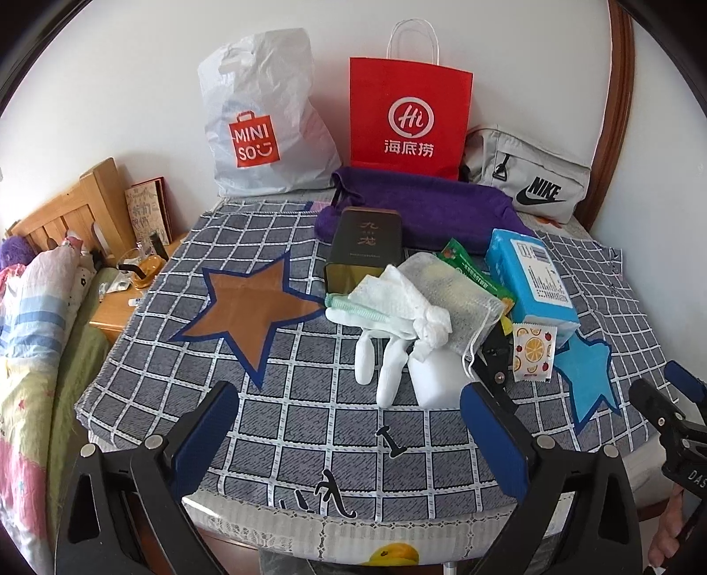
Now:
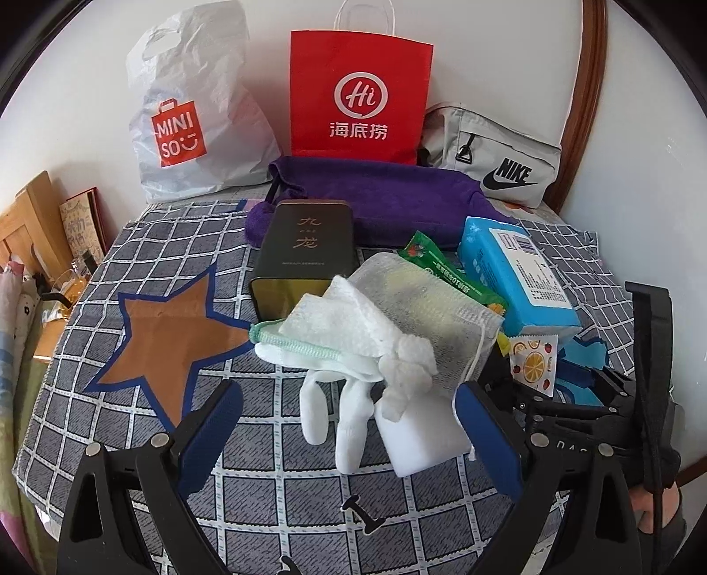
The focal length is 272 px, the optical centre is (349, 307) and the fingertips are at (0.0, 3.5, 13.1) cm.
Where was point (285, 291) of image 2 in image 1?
[348, 274]
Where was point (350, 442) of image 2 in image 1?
[388, 383]
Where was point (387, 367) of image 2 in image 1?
[418, 325]
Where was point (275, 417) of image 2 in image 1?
[334, 364]
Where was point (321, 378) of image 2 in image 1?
[372, 335]
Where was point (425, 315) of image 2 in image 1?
[448, 296]
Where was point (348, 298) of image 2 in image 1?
[396, 280]
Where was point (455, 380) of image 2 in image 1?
[465, 343]
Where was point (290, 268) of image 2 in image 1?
[355, 258]
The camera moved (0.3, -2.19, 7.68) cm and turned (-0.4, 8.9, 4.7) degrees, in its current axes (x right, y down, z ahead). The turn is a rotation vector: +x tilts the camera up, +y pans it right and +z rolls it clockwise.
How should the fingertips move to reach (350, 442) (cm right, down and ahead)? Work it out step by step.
Same point in image 1: (388, 383)
Lens distortion: too large to triangulate
Depth ≈ 15.2 cm
Right of the camera ≈ 0.1 cm
Down from the camera ≈ 8.3 cm
From the fingertips = (right, down, depth) − fingertips = (0.1, 8.3, 15.2) − (0.0, 3.5, 13.1) = (0.1, 4.8, 2.1) cm
Between the fingers? no
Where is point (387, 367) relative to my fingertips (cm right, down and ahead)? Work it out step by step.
Same point in image 1: (418, 325)
Lens distortion: small
With the camera's turn undone = (418, 325) rotated by (0.4, -8.9, -4.7) degrees = (376, 319)
Shift in y = 319 − 367 = -48 px
Pixels from centre = 319 − 307 = 12 px
Depth = (focal length × move down − pixels from centre × move ahead) / shift = (272 × (-2.19) − 12 × 7.68) / (-48) = (-595.68 − 92.16) / (-48) = -687.84 / (-48) = 14.3 cm
Right of the camera = (x − centre x) × depth / focal length = (387 − 349) × 14.3 / 272 = 2.0 cm
Down from the camera = (y − centre y) × depth / focal length = (367 − 307) × 14.3 / 272 = 3.2 cm
From the fingertips = (right, down, depth) − fingertips = (2.0, 3.2, 14.3) − (0.0, 3.5, 13.1) = (2.0, -0.3, 1.2) cm
Between the fingers? maybe
